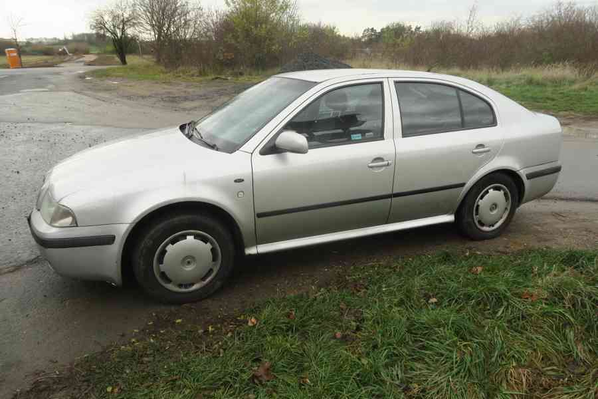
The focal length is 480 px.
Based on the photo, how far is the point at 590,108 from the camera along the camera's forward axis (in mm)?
13039

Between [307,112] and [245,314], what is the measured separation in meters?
1.62

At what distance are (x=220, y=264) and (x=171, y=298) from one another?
1.40 ft

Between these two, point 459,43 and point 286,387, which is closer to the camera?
point 286,387

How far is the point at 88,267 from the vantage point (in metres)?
3.33

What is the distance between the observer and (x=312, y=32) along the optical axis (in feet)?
96.5

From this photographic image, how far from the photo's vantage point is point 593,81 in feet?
57.2

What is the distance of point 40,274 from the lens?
13.2 feet

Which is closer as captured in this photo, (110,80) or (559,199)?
(559,199)

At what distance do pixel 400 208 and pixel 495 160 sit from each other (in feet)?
3.37

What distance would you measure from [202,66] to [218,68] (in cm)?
90

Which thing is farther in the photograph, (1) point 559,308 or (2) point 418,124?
(2) point 418,124

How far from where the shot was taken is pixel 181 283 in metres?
3.55

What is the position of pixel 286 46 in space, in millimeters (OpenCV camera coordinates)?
(-728, -8573, 27234)

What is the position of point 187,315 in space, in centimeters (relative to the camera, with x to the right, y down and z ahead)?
(-79, 82, 344)

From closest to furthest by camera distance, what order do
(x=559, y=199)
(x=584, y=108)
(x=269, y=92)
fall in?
(x=269, y=92) → (x=559, y=199) → (x=584, y=108)

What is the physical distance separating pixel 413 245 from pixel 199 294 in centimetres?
214

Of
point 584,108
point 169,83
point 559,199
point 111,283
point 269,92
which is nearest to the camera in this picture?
point 111,283

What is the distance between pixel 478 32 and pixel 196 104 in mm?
16485

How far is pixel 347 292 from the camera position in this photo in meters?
3.52

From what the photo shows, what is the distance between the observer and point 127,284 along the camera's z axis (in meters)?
3.89

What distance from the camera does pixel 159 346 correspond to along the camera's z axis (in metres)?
3.00

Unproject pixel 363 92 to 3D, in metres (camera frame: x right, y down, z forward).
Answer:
(0.54, -0.89, 4.06)
